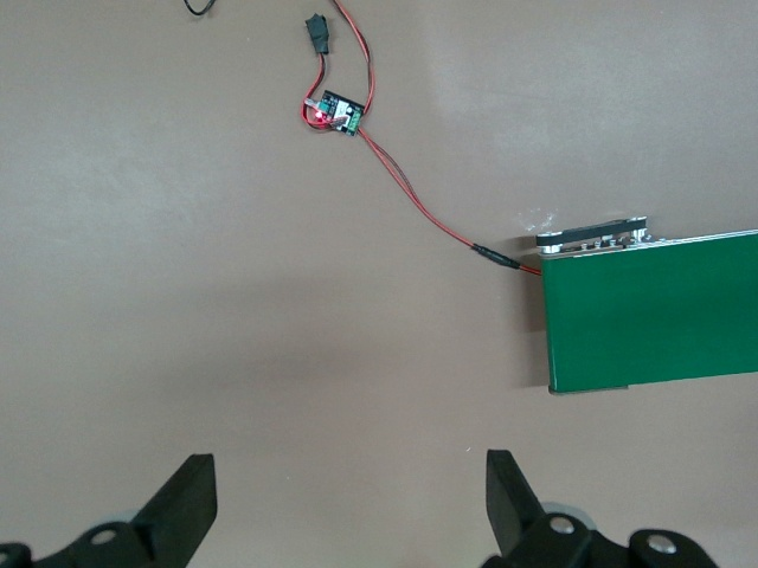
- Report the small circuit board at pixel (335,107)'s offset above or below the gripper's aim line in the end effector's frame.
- 23.6 cm up
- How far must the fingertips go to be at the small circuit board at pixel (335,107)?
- 44.3 cm
